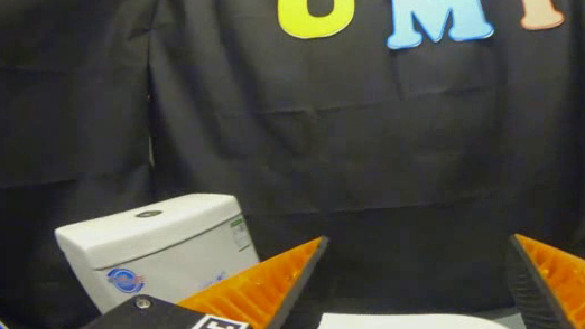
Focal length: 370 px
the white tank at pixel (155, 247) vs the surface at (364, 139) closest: the white tank at pixel (155, 247)
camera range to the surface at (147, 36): 130.0 cm
